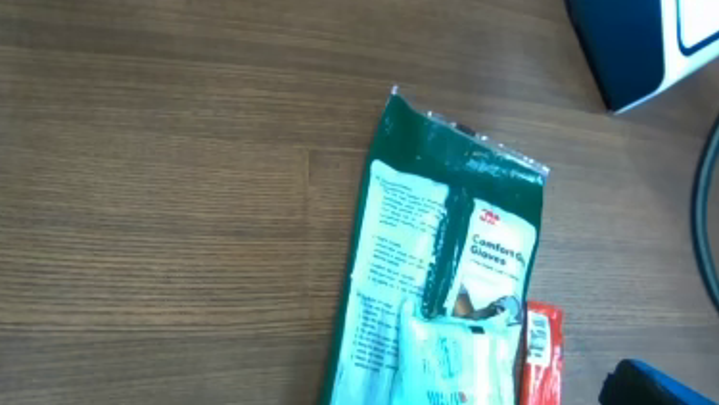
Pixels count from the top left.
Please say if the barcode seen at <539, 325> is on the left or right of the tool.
Right.

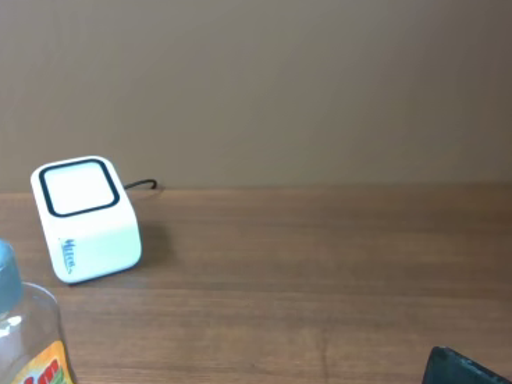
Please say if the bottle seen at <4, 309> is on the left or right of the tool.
Left.

